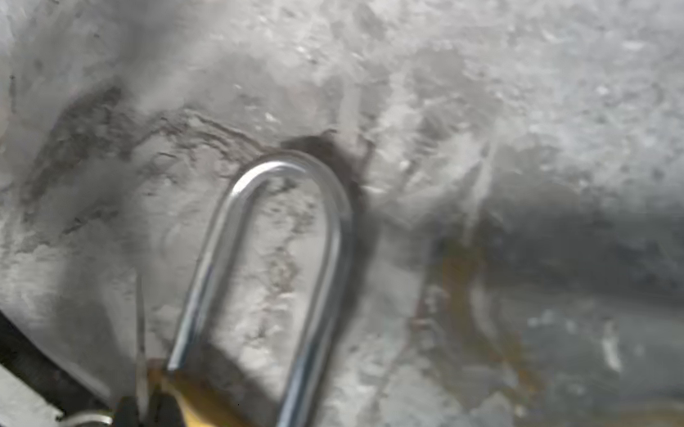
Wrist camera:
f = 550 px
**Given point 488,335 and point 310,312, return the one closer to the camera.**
Point 488,335

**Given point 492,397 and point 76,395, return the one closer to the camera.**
Point 492,397

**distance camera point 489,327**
Roughly 13.3 centimeters

